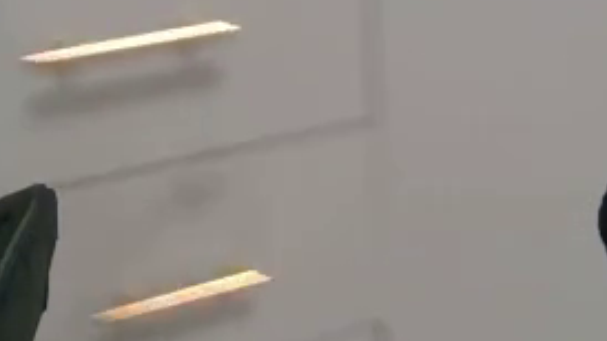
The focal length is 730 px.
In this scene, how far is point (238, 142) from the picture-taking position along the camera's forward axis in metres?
0.580

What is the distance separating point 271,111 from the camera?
1.910 feet

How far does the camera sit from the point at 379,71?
1.993 feet

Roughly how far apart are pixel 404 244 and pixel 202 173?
0.222 m

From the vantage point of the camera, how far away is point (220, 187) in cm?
59.0

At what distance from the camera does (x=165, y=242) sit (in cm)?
59.0

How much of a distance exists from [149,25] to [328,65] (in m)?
0.148

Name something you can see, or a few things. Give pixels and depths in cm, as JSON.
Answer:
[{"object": "drawers", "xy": [129, 176], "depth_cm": 55.6}]

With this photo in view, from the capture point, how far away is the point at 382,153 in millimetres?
641

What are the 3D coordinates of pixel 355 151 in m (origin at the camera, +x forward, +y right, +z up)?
(0.630, 0.044, 0.015)

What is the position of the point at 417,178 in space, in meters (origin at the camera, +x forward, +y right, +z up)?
(0.667, 0.104, -0.008)

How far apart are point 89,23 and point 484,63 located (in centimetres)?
33.7

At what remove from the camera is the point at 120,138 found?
54.2 centimetres

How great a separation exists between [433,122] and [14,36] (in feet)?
1.154

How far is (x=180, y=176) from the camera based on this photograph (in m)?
0.572
